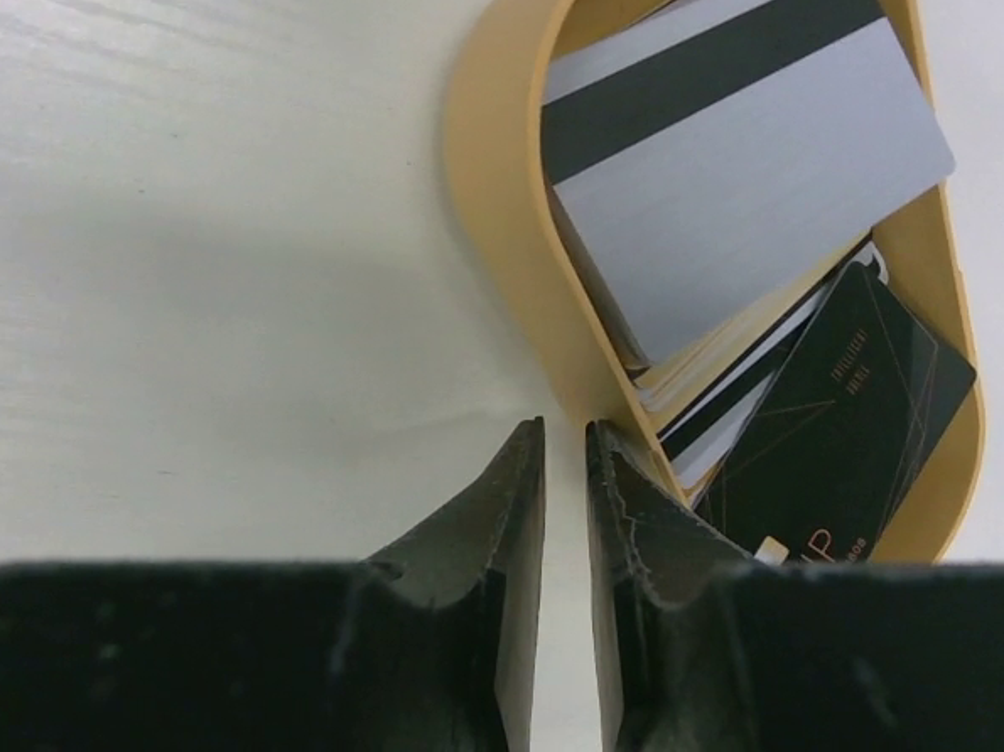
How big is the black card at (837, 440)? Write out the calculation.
True span ≈ 6.6 cm
Opposite edges: (776, 540), (913, 318)
Span in pixels = √((913 − 776)² + (540 − 318)²) = 261 px
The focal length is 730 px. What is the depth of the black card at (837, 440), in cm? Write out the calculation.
Depth = focal length × true span / span in pixels = 730 × 6.6 / 261 = 18.5 cm
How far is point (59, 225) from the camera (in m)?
0.115
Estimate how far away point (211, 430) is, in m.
0.135
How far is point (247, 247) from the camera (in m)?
0.131
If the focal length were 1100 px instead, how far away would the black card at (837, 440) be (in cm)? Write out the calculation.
Depth = focal length × true span / span in pixels = 1100 × 6.6 / 261 = 27.8 cm
